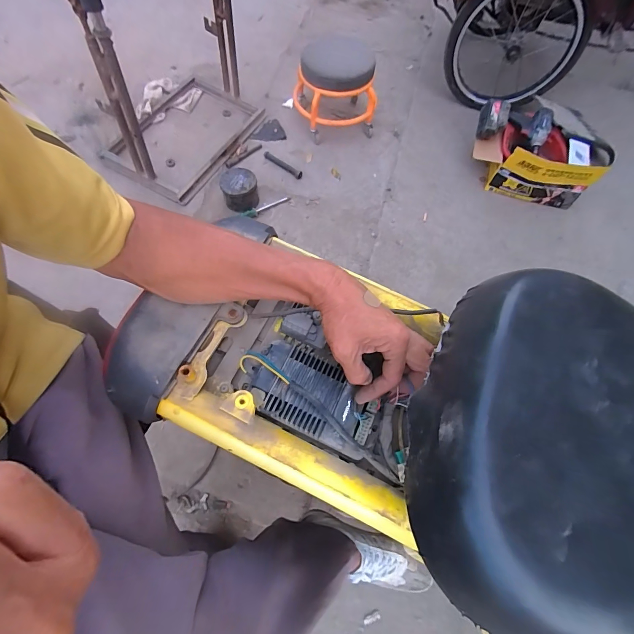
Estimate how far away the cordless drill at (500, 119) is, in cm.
116.0
